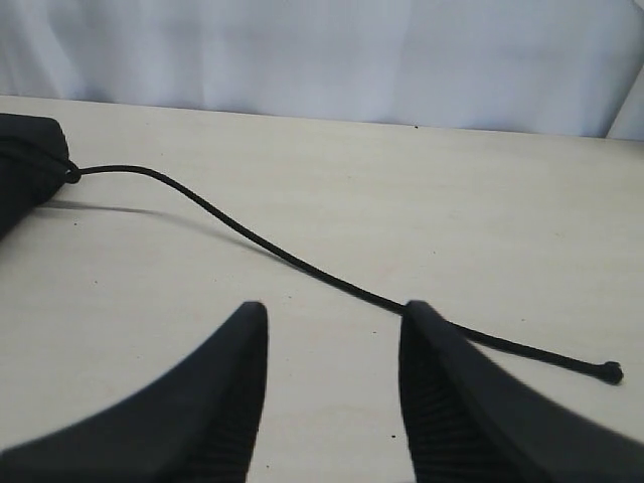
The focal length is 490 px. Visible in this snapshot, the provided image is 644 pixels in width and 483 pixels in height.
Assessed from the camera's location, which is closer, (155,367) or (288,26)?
(155,367)

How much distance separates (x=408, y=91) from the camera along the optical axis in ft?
2.251

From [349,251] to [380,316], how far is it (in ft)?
0.278

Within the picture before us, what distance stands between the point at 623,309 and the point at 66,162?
0.520m

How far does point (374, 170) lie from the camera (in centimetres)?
59.6

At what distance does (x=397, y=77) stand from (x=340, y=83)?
7.8 cm

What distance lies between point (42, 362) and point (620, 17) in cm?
73.0

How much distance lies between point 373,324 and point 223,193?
23.0cm

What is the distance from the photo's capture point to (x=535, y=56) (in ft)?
2.169

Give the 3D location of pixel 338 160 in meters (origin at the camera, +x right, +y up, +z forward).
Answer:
(0.022, 0.076, 0.611)

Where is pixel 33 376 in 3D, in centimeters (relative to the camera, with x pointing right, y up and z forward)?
(-18.7, -10.1, 32.7)

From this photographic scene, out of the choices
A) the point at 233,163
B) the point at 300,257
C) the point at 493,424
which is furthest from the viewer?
the point at 233,163

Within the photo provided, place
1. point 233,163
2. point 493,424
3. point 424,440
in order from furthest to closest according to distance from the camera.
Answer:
1. point 233,163
2. point 424,440
3. point 493,424

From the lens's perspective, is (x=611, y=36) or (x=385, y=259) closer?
(x=385, y=259)

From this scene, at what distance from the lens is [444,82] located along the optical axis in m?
0.679

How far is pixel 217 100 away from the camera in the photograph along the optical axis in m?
0.702

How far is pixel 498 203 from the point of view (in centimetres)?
55.2

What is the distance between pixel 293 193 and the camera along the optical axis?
538mm

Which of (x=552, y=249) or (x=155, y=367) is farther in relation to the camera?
(x=552, y=249)

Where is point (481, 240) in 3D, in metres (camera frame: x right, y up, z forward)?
(0.158, -0.018, 0.490)

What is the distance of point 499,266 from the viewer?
45.8 centimetres

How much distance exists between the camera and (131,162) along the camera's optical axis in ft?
1.868

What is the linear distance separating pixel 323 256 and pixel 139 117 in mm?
373
